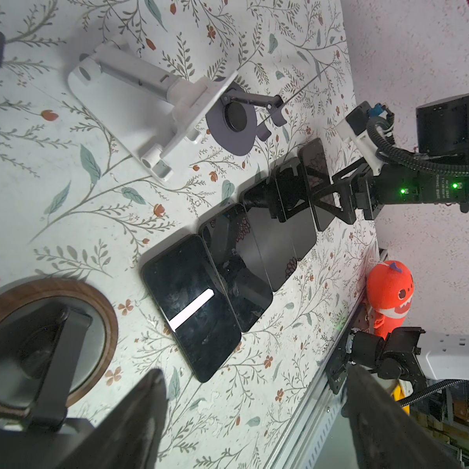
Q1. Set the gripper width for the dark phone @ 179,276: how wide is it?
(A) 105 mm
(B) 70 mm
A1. (B)

